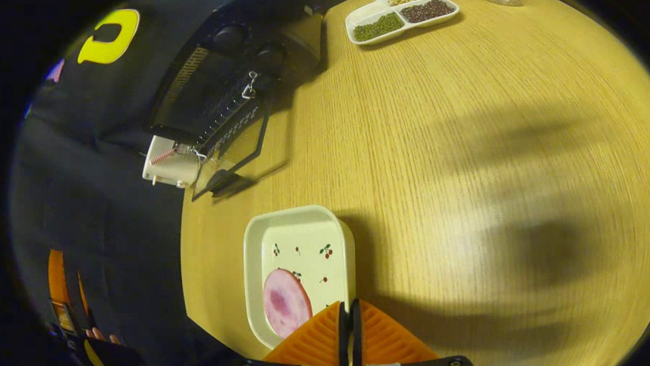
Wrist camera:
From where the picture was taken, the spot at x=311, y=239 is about 187 mm away.
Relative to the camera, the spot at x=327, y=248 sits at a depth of 172 mm.
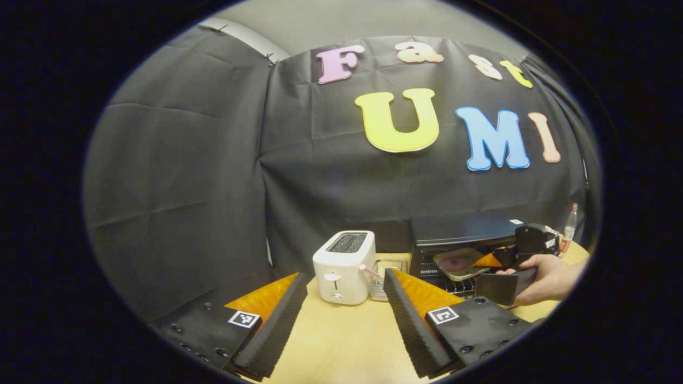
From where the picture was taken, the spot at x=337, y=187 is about 736 mm away.
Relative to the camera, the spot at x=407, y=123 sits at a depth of 637 mm.
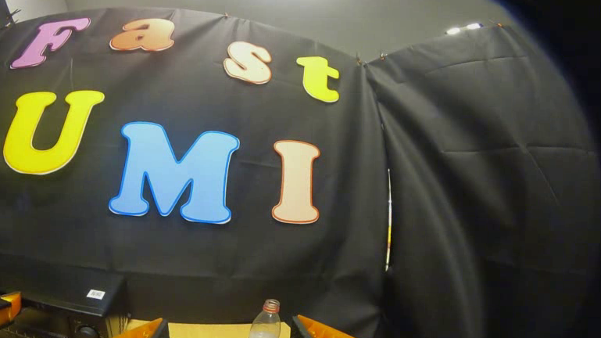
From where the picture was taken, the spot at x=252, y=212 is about 720 mm away.
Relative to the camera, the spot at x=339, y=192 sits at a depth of 916 mm.
